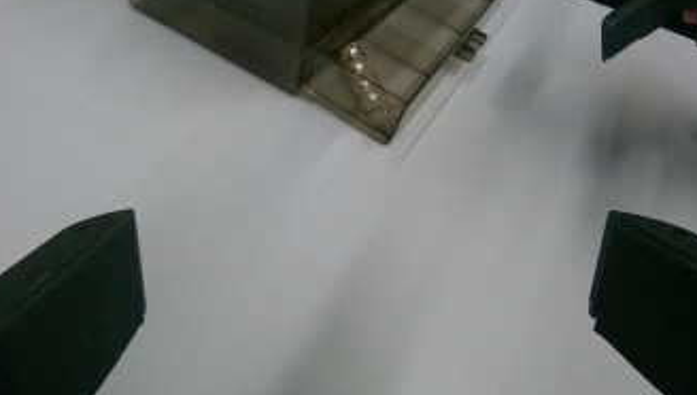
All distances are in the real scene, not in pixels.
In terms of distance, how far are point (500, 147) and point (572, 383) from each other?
0.139m

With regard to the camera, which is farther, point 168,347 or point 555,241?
point 555,241

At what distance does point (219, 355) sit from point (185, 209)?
0.071 m

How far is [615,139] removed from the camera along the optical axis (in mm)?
318

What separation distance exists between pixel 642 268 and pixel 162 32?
28.9 centimetres

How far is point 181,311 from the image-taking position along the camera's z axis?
0.603 feet

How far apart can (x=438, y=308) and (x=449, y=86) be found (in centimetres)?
16.6

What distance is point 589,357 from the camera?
0.212m

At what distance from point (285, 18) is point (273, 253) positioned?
4.86 inches

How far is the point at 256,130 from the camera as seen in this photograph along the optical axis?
0.828 feet

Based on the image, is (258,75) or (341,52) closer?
(258,75)

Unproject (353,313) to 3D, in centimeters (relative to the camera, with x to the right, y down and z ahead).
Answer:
(0.2, 5.0, 20.0)

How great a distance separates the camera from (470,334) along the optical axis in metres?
0.206

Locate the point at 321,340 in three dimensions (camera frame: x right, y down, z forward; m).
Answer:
(-0.011, 0.059, 0.190)

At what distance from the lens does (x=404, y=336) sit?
199mm

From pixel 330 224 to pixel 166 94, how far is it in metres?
0.120

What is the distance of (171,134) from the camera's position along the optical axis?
0.237 m

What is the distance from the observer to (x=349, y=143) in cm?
26.2

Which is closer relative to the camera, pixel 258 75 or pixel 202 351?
pixel 202 351

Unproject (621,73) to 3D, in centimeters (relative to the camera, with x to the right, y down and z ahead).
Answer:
(21.5, -9.8, 37.2)

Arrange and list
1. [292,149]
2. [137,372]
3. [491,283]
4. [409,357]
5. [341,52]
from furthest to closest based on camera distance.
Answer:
1. [341,52]
2. [292,149]
3. [491,283]
4. [409,357]
5. [137,372]

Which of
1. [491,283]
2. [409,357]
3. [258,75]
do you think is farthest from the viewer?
[258,75]

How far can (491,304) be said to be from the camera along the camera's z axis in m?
0.218
